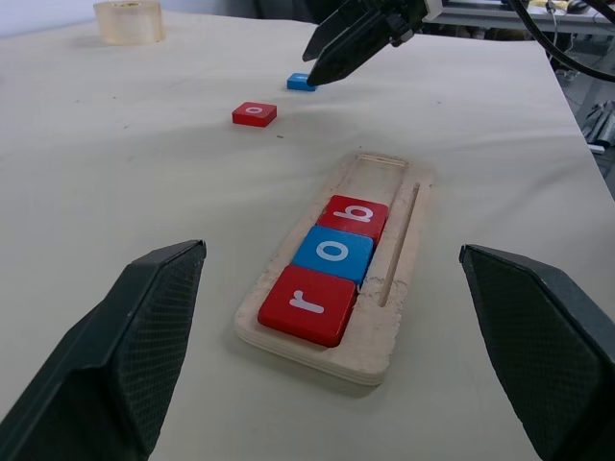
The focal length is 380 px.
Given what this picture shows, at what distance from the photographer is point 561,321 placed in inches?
2.51

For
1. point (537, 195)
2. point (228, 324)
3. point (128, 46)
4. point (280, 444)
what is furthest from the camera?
point (128, 46)

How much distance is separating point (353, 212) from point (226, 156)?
114 mm

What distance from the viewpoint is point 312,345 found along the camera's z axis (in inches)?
5.01

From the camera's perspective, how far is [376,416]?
11.5 centimetres

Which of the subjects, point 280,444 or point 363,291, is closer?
point 280,444

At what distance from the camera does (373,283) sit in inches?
5.93

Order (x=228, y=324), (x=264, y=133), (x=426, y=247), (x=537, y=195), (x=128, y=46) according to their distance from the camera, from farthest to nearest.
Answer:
(x=128, y=46) → (x=264, y=133) → (x=537, y=195) → (x=426, y=247) → (x=228, y=324)

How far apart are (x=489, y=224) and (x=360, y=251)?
8.3cm

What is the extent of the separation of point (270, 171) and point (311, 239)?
0.291 feet

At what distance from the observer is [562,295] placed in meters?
0.067

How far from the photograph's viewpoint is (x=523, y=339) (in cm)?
7.4

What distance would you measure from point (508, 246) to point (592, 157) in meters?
0.154

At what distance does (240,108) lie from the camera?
309mm

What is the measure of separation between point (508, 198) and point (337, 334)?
0.153m

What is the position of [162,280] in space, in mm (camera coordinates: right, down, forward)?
(-28, 9, 73)

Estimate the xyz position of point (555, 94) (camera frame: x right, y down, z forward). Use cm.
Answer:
(25.2, -14.2, 38.0)

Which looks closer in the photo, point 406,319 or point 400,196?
point 406,319

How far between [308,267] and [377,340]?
39 mm

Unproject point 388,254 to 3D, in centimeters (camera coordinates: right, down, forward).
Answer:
(3.5, 0.9, 16.6)

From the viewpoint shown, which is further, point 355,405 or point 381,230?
point 381,230

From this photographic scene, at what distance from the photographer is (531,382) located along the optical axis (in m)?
0.071

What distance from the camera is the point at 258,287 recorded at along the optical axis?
0.485 ft
